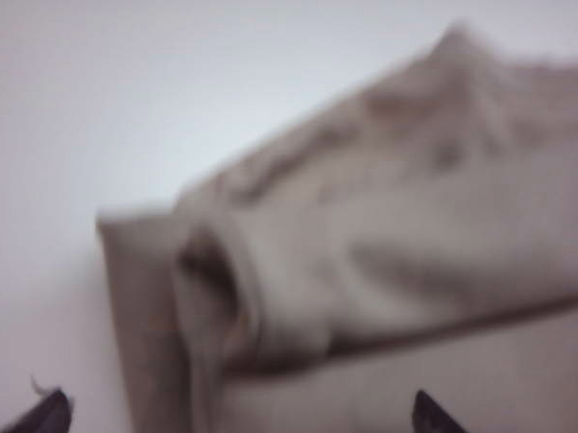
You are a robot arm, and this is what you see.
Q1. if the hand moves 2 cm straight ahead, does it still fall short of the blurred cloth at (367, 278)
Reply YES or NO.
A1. YES.

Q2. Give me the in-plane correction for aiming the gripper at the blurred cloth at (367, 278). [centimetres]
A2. 3.4 right, 0.8 up

